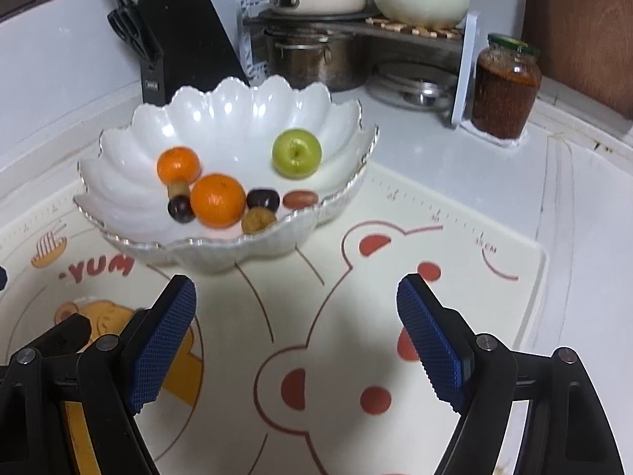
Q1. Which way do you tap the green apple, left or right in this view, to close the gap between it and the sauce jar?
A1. Right

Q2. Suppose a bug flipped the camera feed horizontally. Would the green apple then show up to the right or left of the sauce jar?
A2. Right

